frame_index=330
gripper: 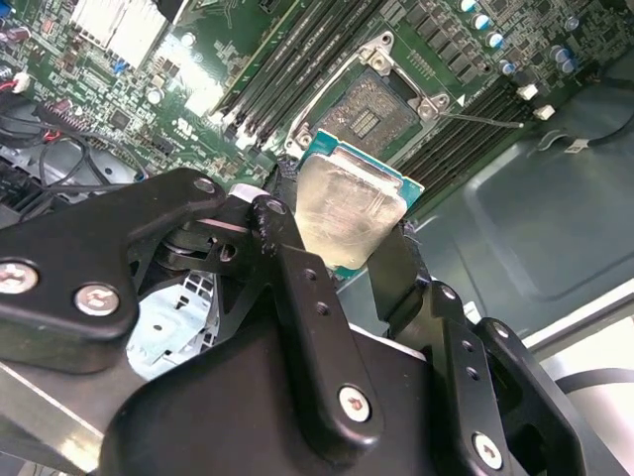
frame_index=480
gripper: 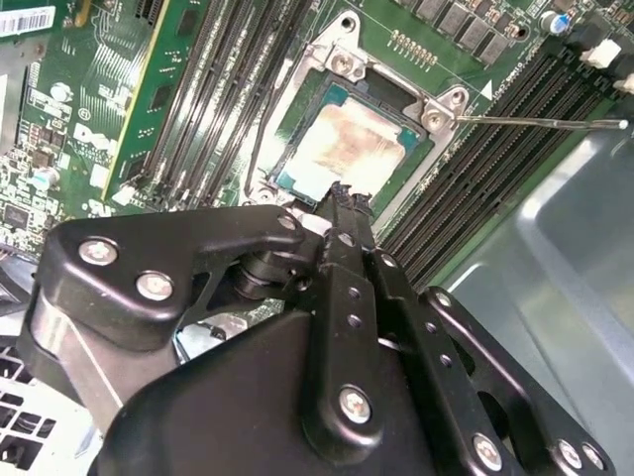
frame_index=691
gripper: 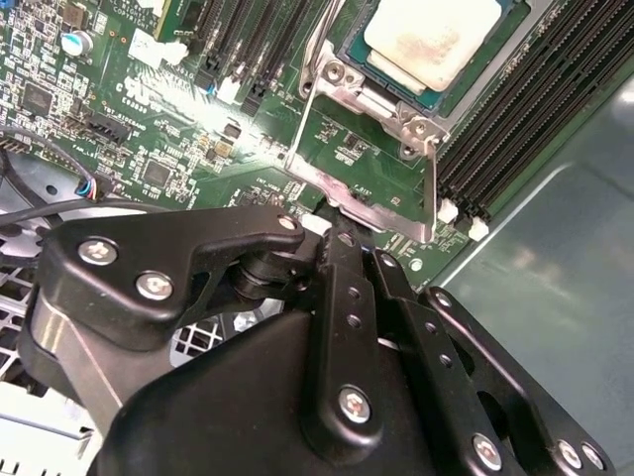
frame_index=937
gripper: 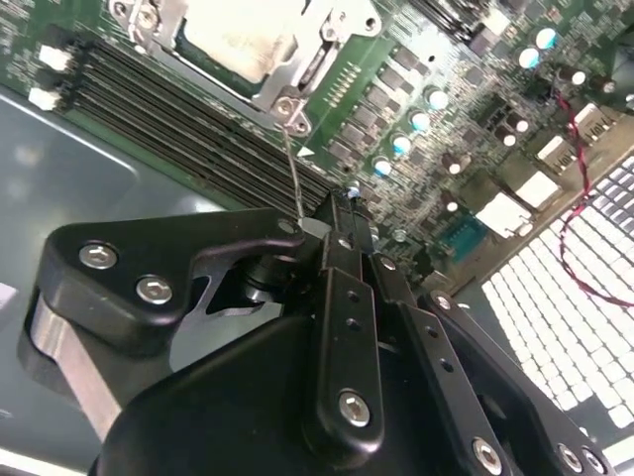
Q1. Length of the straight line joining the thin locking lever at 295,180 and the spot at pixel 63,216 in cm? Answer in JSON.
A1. {"answer_cm": 12.5}

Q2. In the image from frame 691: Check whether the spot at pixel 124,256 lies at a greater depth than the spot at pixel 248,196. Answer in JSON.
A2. {"answer": false}

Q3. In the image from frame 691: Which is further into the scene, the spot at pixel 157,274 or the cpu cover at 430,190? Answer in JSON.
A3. {"answer": "cpu cover at 430,190"}

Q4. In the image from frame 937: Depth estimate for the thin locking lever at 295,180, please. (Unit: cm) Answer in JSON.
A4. {"answer_cm": 20.6}

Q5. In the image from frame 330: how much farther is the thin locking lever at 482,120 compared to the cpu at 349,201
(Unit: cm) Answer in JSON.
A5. {"answer_cm": 12.6}

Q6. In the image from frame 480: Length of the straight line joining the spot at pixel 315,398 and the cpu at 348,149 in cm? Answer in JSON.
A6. {"answer_cm": 12.9}

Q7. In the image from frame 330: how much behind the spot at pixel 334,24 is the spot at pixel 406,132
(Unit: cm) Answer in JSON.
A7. {"answer_cm": 3.9}

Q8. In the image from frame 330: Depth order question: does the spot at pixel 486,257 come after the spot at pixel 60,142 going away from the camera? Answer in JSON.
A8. {"answer": false}

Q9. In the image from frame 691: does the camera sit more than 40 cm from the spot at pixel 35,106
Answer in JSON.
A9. {"answer": false}

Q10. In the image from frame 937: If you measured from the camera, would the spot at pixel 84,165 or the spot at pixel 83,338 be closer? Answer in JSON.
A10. {"answer": "spot at pixel 83,338"}

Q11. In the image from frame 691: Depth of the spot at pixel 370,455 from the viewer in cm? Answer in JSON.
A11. {"answer_cm": 6.2}

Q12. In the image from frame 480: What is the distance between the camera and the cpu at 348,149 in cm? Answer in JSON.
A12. {"answer_cm": 17.3}

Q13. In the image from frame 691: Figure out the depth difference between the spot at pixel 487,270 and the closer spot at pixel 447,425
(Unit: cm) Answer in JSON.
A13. {"answer_cm": 13.3}

